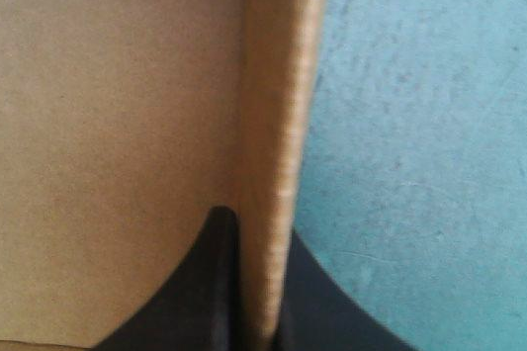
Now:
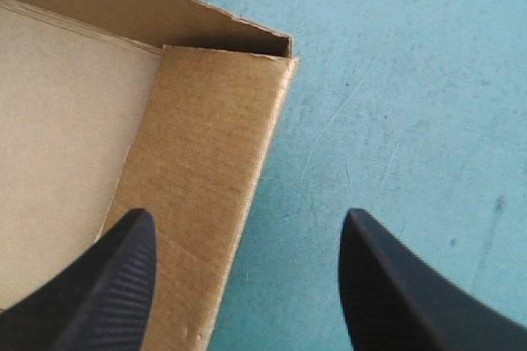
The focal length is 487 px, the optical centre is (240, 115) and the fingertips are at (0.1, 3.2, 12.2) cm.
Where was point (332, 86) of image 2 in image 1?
[494, 52]
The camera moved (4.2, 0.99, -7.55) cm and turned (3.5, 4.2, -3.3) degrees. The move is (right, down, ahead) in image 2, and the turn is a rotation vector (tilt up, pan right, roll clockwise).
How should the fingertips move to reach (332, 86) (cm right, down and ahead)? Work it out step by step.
Match in image 1: (494, 52)
Lens distortion: small
Corrected for the turn = (494, 52) rotated by (-3.5, -4.2, 3.3) degrees = (451, 97)
Shift in x = 451 - 332 = 119 px
Pixels from centre = 451 - 240 = 211 px
Depth = (focal length · move right - pixels from centre · move ahead) / shift = (487 · 4.2 - 211 · (-7.55)) / 119 = (2045.4 - (-1593.05)) / 119 = 3638.45 / 119 = 30.6 cm
Right of the camera = (x - centre x) · depth / focal length = (332 - 240) · 30.6 / 487 = 5.8 cm
Down from the camera = (y - centre y) · depth / focal length = (86 - 115) · 30.6 / 487 = -1.8 cm
From the fingertips = (right, down, depth) - fingertips = (5.8, -1.8, 30.6) - (0.1, 3.2, 12.2) = (5.7, -5.0, 18.4) cm
If I closed now, would that point be between the fingertips? no
